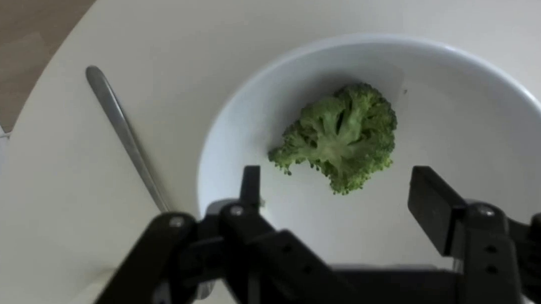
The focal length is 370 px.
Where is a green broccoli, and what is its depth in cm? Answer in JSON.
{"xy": [339, 139], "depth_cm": 19.2}
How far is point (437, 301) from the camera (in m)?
0.085
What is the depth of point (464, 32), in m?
0.191
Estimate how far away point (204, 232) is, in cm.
11.7
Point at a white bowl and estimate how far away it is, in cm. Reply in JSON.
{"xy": [483, 129], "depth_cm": 18.2}
